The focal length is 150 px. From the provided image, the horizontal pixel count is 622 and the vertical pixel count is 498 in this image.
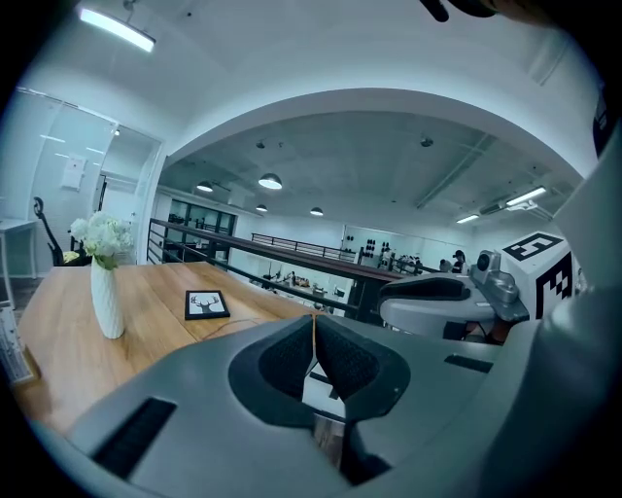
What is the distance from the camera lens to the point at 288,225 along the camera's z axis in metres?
6.075

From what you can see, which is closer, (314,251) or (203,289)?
(203,289)

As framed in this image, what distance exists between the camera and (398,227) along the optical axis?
5092 mm

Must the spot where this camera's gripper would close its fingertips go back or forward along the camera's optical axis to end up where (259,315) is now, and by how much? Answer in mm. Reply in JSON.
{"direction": "forward", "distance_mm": 406}

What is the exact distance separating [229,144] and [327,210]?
3989mm

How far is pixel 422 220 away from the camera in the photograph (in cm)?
486.0

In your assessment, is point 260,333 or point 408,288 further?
point 408,288

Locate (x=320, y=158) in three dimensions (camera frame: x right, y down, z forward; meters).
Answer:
(0.225, -2.301, 3.506)

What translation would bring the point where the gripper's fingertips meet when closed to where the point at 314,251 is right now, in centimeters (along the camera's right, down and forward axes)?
(10.4, 17.6, 576.3)

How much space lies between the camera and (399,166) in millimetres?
3083

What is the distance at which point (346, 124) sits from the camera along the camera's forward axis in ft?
7.423

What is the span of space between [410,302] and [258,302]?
63.1 cm

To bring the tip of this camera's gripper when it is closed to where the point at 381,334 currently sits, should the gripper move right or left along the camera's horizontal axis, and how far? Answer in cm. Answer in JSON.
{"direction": "right", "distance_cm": 3.2}

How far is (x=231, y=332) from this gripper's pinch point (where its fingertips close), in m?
0.428

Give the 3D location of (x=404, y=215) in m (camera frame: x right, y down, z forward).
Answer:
(3.571, -1.163, 5.017)

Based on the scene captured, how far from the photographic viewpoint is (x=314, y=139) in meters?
2.864

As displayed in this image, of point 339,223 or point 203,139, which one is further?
point 339,223

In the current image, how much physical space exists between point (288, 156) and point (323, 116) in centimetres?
166.5

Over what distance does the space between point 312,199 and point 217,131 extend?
4687 millimetres

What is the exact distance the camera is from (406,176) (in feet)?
11.091

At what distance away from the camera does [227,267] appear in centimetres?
107.4

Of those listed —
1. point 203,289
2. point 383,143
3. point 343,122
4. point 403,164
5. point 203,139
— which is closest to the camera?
point 203,289

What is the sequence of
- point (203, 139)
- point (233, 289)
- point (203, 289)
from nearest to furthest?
point (203, 289), point (233, 289), point (203, 139)

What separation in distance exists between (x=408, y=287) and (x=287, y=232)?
6062mm

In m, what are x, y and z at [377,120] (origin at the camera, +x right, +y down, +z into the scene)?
(1.160, -2.215, 1.980)

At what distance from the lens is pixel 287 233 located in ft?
19.950

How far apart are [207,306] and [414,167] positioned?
441.1cm
